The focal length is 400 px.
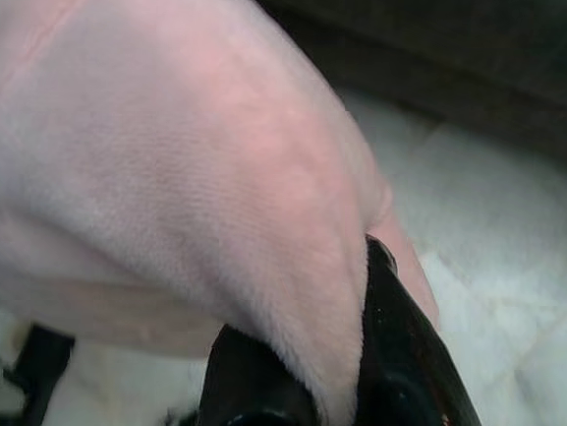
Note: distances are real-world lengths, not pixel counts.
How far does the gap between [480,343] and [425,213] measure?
24.7 centimetres

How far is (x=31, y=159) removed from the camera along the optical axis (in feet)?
0.21

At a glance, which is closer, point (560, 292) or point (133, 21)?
point (133, 21)

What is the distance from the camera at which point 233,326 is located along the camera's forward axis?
2.37 inches

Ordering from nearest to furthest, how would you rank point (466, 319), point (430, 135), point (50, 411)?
1. point (50, 411)
2. point (466, 319)
3. point (430, 135)

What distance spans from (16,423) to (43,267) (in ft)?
2.14

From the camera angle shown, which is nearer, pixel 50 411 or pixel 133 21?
pixel 133 21

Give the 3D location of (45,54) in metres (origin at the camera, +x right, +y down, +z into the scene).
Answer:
(-0.040, -0.027, 0.066)

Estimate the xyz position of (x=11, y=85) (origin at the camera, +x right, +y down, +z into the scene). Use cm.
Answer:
(-4.6, -2.1, 6.6)

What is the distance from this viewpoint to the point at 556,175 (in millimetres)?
859

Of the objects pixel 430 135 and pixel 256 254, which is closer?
pixel 256 254

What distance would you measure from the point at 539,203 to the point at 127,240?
94.0 cm

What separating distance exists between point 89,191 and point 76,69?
0.068ft

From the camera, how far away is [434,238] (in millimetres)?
741

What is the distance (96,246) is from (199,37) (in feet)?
0.13

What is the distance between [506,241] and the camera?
2.504ft

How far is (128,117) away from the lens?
2.37 inches

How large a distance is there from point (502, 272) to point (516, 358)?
15.2 centimetres

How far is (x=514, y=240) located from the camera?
767mm

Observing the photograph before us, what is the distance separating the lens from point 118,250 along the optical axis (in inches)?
2.45

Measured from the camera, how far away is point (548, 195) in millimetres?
833

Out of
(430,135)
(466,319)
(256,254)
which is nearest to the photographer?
(256,254)

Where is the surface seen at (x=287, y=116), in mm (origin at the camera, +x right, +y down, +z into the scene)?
(1, -15, 63)
